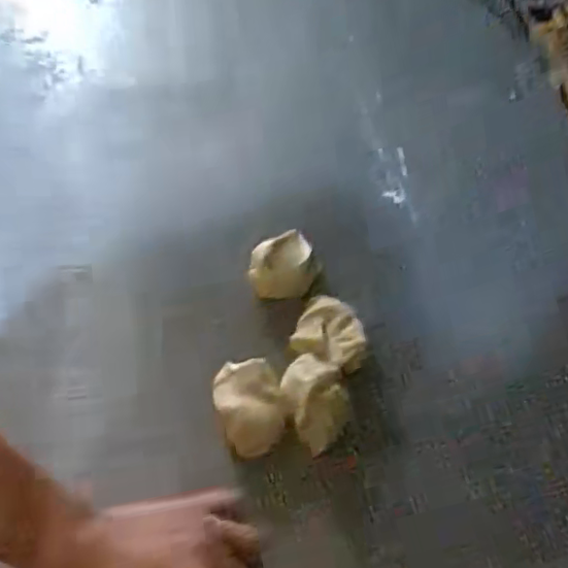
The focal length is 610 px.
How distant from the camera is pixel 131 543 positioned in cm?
39.4

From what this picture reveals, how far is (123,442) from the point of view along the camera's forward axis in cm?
47.8

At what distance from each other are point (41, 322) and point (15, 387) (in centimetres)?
6.4

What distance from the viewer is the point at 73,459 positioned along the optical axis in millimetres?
467

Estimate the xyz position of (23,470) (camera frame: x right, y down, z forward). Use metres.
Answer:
(-0.155, 0.111, 0.364)

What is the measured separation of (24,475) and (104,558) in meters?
0.072

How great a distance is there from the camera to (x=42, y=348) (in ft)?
1.703

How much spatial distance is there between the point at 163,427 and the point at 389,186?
0.315 metres

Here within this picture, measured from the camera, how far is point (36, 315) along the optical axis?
1.762 feet

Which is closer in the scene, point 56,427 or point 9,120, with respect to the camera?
point 56,427

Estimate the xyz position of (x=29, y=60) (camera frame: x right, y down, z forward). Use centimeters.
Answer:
(-29.1, -25.6, 68.8)

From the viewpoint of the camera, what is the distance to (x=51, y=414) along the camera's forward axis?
0.484m

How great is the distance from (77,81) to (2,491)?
46.1cm

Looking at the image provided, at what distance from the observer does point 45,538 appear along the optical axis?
367mm

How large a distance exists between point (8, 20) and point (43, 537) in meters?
0.635

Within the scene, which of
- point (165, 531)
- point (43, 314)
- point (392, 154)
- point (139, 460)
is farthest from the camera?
point (392, 154)

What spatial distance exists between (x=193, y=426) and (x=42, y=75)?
0.441m

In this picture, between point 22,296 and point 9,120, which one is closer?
point 22,296

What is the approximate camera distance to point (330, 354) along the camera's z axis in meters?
0.496

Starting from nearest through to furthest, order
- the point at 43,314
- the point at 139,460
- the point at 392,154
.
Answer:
1. the point at 139,460
2. the point at 43,314
3. the point at 392,154

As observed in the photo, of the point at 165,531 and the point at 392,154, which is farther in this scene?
the point at 392,154

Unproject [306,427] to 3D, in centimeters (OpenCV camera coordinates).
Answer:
(1.8, 11.1, 47.6)

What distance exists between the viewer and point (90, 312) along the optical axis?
548 millimetres
